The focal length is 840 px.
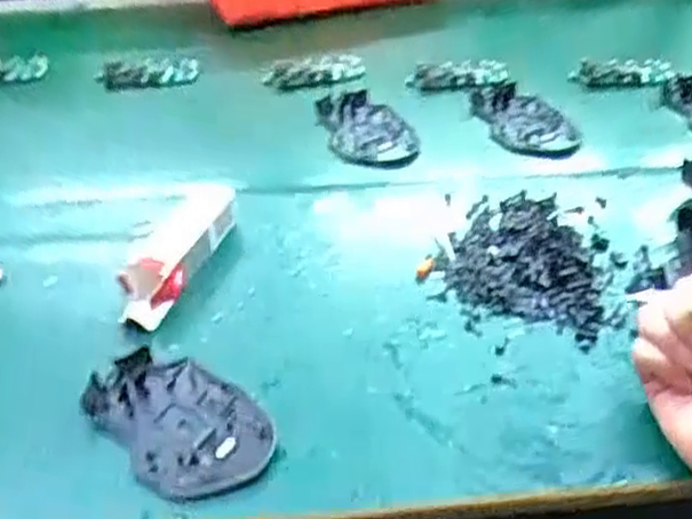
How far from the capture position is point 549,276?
1.837ft

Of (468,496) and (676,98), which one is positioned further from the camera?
(676,98)

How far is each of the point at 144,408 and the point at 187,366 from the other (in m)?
0.04

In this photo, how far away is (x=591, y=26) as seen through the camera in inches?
32.59

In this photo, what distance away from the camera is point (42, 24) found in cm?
97.2

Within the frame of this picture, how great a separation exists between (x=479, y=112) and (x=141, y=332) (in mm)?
383

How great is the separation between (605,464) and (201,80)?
1.753 feet

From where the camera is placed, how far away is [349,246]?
623 mm

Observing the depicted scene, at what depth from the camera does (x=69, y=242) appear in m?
0.64

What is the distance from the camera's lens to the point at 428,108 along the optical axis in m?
0.76

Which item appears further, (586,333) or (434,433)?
(586,333)

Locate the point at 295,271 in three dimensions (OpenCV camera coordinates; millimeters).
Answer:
(-36, 9, 600)

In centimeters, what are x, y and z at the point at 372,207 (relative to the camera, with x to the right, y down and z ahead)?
(2.0, -4.0, 64.4)

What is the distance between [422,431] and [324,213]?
0.21m

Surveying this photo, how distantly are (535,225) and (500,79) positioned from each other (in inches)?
9.14

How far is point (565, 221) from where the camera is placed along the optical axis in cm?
61.1

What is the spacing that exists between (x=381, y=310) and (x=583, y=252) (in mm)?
152

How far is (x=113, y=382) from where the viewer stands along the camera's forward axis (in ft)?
1.64

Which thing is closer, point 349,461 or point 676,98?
point 349,461

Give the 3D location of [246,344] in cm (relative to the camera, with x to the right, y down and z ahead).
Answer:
(-6.4, 5.5, 54.6)

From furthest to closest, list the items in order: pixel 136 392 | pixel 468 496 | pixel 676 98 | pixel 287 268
pixel 676 98
pixel 287 268
pixel 136 392
pixel 468 496

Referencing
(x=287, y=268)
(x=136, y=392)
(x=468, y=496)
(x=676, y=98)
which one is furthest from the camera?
(x=676, y=98)

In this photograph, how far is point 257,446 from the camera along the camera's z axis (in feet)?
1.54
